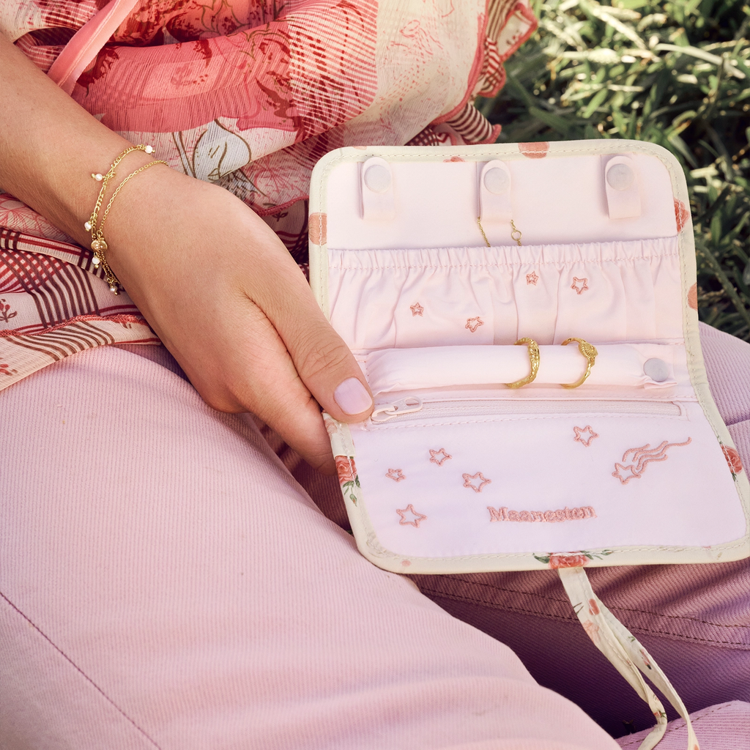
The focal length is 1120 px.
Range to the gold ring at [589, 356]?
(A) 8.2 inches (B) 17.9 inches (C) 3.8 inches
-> B
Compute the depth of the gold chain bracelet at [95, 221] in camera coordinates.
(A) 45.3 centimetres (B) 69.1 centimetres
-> A
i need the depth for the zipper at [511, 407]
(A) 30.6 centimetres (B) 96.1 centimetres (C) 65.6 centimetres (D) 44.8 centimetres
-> D
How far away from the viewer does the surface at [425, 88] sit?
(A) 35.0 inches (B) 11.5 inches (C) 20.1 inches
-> C
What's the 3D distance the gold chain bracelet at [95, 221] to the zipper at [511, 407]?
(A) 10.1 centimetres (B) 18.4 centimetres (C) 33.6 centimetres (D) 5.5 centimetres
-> B
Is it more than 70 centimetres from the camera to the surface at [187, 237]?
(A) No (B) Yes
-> A
